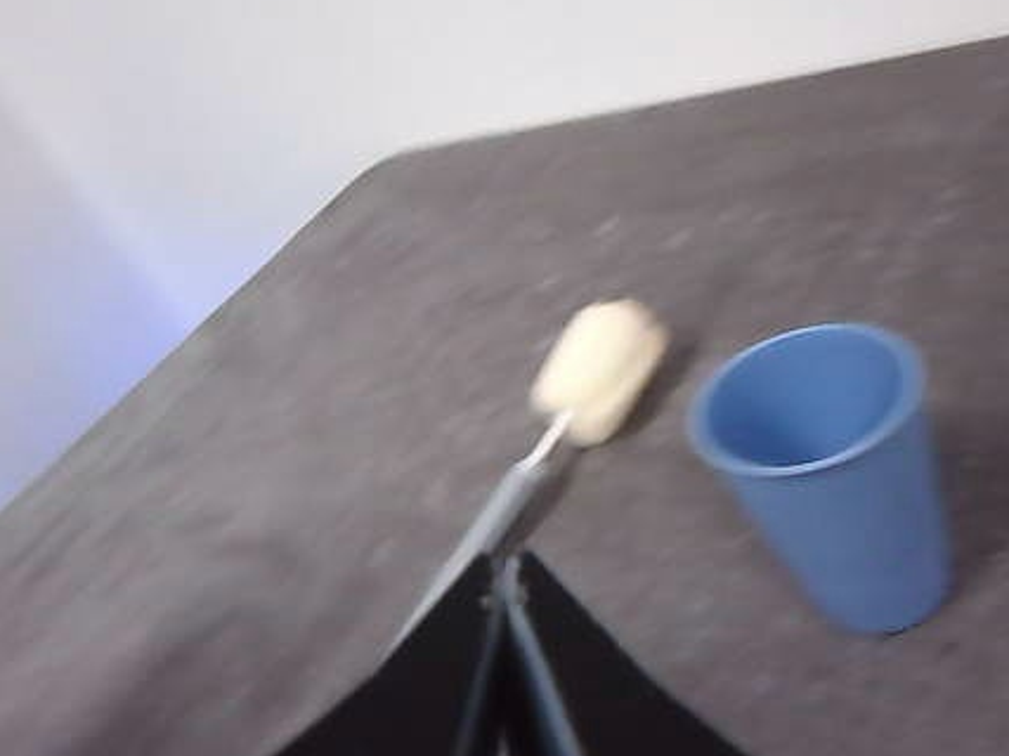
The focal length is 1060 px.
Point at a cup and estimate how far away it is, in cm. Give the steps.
Location: (809, 424)
Endpoints: (762, 344), (949, 587)
Span in pixels = sqrt((949 - 762)^2 + (587 - 344)^2) = 307 px
Real span: about 12.0 cm
Distance from the camera = focal length * real span / span in pixels = 1060 * 12.0 / 307 = 41.4 cm
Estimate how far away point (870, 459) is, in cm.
36.3
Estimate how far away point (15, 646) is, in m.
0.716
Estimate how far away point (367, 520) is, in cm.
64.6
